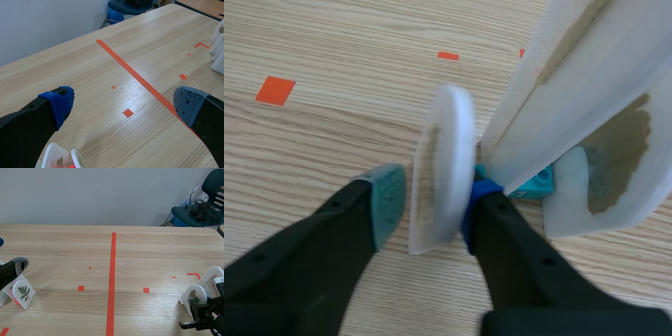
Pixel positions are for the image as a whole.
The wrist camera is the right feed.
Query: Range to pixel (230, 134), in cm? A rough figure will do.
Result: 16 cm
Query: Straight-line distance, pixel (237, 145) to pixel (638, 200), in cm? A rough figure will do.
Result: 21 cm
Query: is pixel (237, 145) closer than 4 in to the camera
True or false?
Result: false
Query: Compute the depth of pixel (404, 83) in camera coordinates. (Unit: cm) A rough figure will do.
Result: 19 cm
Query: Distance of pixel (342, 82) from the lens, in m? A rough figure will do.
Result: 0.18 m
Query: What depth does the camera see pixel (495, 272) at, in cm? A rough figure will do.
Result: 8 cm
